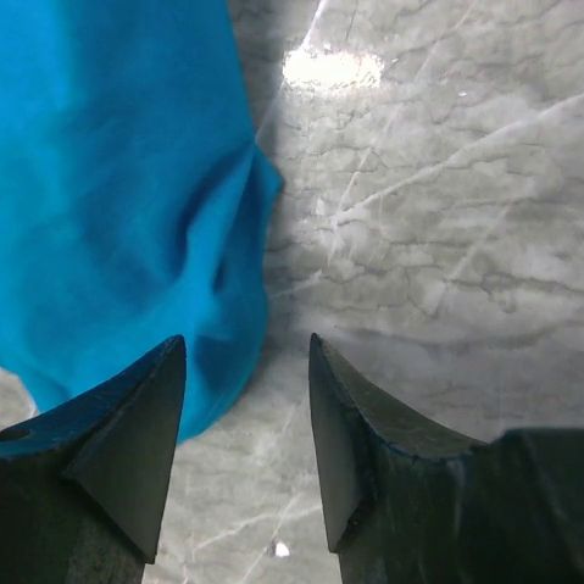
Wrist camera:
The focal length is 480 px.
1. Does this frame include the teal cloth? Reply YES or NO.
YES.
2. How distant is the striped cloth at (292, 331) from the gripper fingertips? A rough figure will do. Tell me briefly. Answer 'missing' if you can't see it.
missing
